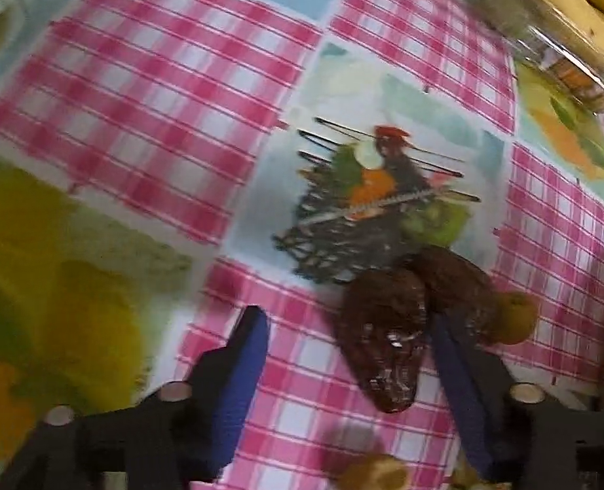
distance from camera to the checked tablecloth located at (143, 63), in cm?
About 15.7 centimetres
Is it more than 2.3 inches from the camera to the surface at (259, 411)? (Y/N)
Y
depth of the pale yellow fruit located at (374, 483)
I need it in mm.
About 125 millimetres
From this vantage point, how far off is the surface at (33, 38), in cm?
About 14.2 centimetres
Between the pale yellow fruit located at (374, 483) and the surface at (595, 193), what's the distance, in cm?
About 23.6 centimetres
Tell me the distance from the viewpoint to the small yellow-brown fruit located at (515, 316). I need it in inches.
About 6.3 inches
